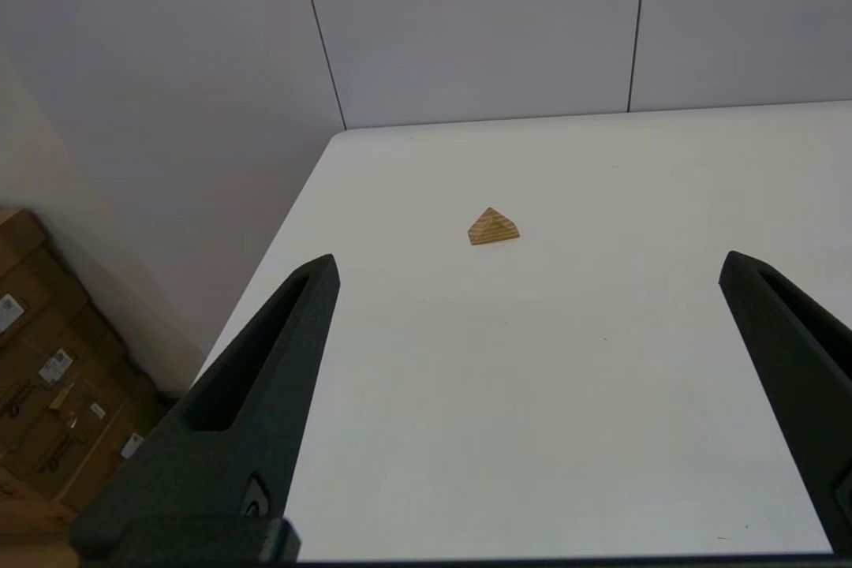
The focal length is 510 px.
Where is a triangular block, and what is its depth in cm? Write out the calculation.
Pixel: (494, 227)
Opposite edges: (470, 228), (511, 221)
Apparent size = √((511 - 470)² + (228 - 221)²) = 42 px
True size ≈ 4.1 cm
Distance from the camera = focal length · true size / apparent size = 510 · 4.1 / 42 = 49.8 cm
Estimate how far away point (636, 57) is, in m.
0.662
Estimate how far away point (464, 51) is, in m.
0.655
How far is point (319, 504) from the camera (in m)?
0.305
